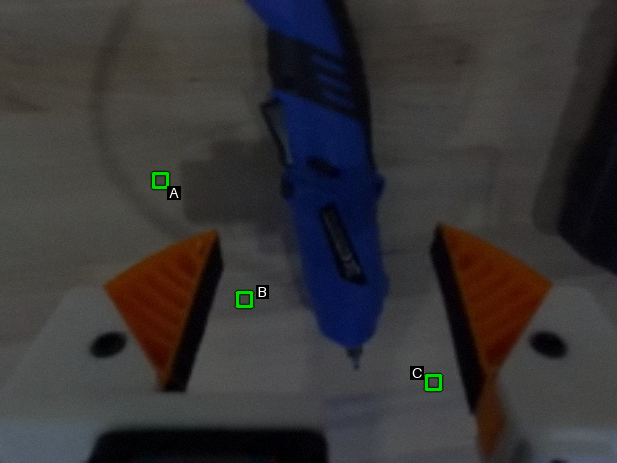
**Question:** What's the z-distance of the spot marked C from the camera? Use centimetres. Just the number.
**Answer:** 35.2

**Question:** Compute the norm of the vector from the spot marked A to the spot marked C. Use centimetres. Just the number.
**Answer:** 24.3

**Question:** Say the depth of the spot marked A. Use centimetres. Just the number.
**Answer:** 27.3

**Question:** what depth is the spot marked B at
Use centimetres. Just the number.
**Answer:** 30.7

